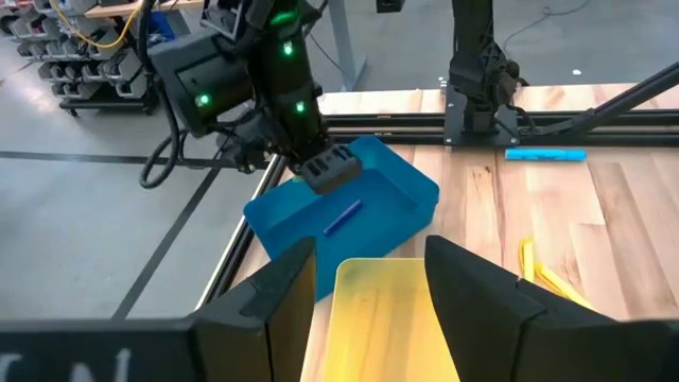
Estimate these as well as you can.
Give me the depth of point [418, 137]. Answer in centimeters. About 65.4 cm.
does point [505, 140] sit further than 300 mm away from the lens Yep.
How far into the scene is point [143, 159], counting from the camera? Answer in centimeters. Depth: 237.6 cm.
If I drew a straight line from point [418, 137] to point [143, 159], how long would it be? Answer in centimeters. About 230.7 cm apart.
